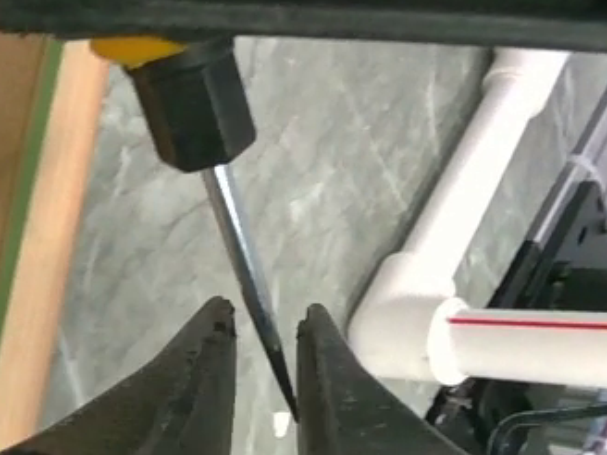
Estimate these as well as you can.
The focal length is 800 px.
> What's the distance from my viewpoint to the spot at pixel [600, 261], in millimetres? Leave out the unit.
515
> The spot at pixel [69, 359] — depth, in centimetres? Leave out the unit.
23.4
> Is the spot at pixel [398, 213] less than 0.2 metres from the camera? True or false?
false
